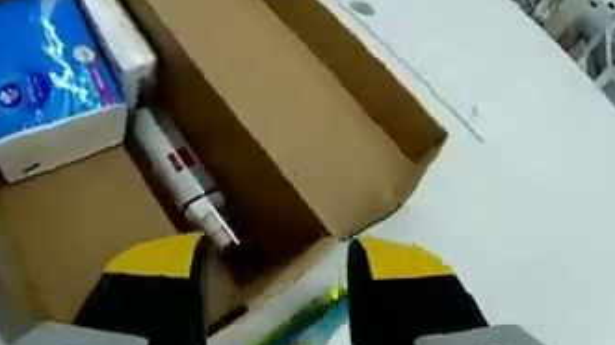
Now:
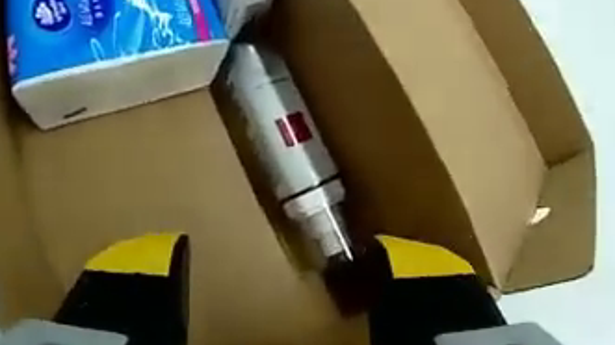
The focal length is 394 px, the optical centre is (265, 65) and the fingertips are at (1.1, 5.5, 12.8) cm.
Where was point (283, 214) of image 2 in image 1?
[184, 219]
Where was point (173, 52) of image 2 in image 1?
[91, 114]
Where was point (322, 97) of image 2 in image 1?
[197, 135]
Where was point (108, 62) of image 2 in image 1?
[49, 124]
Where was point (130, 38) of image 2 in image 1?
[62, 107]
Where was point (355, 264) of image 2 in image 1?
[241, 248]
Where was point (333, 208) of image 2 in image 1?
[218, 210]
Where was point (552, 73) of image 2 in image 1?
[399, 91]
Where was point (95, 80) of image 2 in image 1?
[43, 138]
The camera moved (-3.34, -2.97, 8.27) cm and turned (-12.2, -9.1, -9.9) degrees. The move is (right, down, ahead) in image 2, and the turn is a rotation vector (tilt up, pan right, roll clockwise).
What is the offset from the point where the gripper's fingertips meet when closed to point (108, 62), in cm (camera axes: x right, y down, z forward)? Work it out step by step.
Match in image 1: (49, 124)
Lens distortion: too large to triangulate
Depth ≈ 14.6 cm
Right of the camera ≈ -6.2 cm
Down from the camera ≈ -0.1 cm
Offset = (right, down, depth) - fingertips = (-6.2, -0.1, 14.6) - (1.1, 5.5, 12.8) = (-7.3, -5.6, 1.8) cm
Would closing now pinch that exact spot? no
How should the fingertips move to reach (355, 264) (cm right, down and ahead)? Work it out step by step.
Match in image 1: (241, 248)
Lens distortion: large, but it mostly cancels out here
With the camera's turn undone = (241, 248) rotated by (12.2, 9.1, 9.9) degrees = (281, 153)
Parallax in y = 153 - 264 = -111 px
Pixels from centre = 153 - 65 = 88 px
Depth = (focal length × move down - pixels from centre × move ahead) / parallax = (394 × (-2.97) - 88 × 8.27) / (-111) = (-1170.18 - 727.76) / (-111) = -1897.94 / (-111) = 17.1 cm
Right of the camera ≈ 4.4 cm
Down from the camera ≈ 9.7 cm
Offset = (right, down, depth) - fingertips = (4.4, 9.7, 17.1) - (1.1, 5.5, 12.8) = (3.3, 4.2, 4.3) cm
Would closing now pinch that exact spot? no
